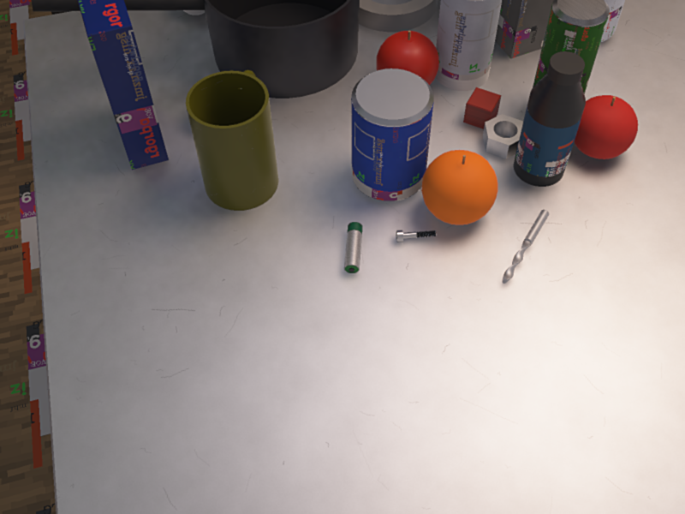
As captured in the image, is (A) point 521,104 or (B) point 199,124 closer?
(B) point 199,124

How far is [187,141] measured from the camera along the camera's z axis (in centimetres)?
83.6

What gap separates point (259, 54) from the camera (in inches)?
32.47

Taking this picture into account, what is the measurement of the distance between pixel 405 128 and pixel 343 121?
162 mm

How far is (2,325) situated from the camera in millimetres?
1535

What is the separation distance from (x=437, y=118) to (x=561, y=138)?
0.155 meters

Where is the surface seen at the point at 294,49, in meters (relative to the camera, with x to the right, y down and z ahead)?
(-0.049, -0.212, 0.818)

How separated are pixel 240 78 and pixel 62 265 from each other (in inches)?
9.43

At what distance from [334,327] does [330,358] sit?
31 millimetres

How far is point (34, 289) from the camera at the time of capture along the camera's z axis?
5.197 feet

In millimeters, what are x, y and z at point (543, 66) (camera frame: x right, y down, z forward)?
(200, -190, 796)

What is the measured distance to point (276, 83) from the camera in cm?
85.5

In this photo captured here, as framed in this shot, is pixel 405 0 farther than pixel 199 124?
Yes

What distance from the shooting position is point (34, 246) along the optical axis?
1.647m

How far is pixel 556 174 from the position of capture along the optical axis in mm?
782

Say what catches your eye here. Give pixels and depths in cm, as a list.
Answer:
- battery (353, 248): 73.4 cm
- box (124, 80): 72.5 cm

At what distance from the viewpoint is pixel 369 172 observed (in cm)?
75.5
